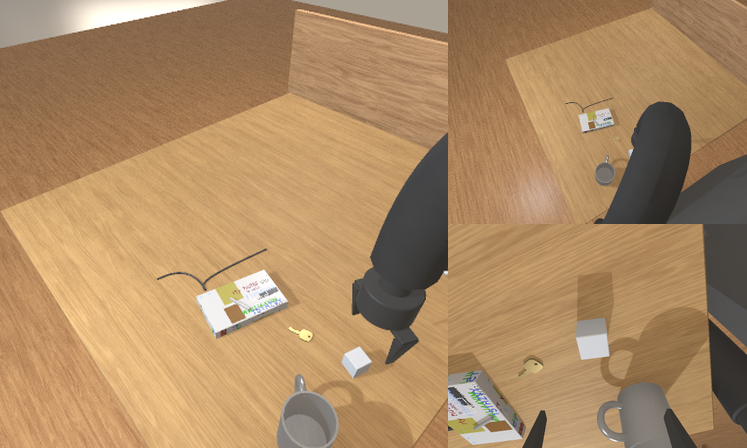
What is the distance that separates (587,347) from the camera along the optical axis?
181 mm

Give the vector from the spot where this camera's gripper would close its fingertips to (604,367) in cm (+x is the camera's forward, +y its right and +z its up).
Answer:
(11.6, 0.3, 1.1)

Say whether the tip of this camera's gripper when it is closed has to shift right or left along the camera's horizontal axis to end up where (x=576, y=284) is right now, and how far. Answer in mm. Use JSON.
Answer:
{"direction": "left", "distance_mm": 26}

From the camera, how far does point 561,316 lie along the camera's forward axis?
19.3cm

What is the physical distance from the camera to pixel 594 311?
19.1 cm

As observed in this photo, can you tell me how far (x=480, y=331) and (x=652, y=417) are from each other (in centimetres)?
22.1

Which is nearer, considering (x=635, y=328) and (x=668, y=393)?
(x=635, y=328)

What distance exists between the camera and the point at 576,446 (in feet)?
1.225

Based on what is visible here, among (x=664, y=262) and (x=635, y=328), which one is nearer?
(x=664, y=262)

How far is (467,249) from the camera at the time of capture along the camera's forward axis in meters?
0.150

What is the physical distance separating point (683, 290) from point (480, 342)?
22.5 cm

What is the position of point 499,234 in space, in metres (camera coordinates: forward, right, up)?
(0.145, -0.078, 0.081)

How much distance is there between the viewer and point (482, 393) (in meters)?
0.228

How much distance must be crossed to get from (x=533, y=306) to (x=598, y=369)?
0.377 ft

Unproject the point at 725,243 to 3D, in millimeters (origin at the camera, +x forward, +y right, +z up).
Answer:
(410, 288, 208)

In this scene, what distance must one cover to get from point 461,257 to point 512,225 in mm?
53

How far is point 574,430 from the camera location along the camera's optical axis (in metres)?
0.336

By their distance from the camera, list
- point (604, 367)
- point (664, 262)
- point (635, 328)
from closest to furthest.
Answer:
point (664, 262), point (635, 328), point (604, 367)

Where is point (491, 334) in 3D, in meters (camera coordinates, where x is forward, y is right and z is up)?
(0.202, -0.117, 0.001)

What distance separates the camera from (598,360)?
23.3 centimetres

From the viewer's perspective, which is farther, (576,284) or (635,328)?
(635,328)

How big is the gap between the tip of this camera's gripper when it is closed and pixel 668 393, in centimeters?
19.2

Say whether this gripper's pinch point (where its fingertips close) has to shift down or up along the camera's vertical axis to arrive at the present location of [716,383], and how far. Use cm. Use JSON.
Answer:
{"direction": "down", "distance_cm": 3.4}

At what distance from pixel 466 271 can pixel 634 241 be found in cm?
14.8

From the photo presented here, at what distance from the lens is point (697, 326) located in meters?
0.209

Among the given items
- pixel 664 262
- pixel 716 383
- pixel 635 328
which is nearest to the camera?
pixel 664 262

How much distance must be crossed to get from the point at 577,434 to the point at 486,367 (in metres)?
0.213
